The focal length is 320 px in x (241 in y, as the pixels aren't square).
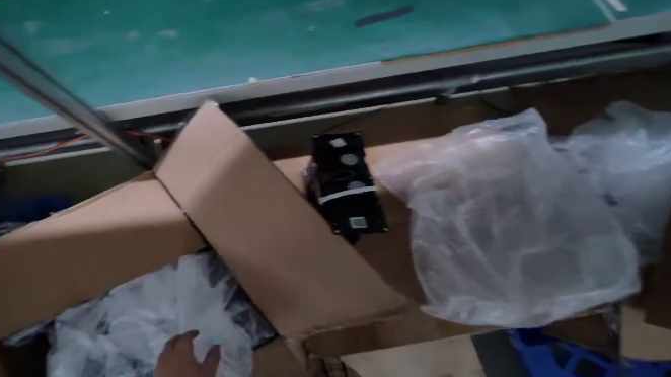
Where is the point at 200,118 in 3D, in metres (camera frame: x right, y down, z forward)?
(-0.219, -0.155, 0.501)

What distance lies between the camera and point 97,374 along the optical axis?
460 mm

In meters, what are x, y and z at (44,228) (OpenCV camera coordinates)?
(-0.544, 0.100, 0.478)

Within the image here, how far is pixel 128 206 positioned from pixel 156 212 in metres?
0.061

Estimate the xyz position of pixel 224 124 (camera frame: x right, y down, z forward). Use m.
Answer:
(-0.173, -0.134, 0.488)

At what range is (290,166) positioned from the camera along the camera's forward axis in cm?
68.6

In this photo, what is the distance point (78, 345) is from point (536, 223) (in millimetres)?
872

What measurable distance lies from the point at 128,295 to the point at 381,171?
580 millimetres

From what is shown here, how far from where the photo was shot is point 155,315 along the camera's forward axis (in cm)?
52.6

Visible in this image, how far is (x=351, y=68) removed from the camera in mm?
551

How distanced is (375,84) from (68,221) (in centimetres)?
66.6

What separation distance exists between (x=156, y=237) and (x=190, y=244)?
0.222 feet

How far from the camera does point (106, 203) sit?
1.768ft

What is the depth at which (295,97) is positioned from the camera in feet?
2.025

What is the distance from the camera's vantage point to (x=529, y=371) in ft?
3.732

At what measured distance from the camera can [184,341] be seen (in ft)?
1.249

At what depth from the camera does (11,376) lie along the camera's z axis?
43.2 cm
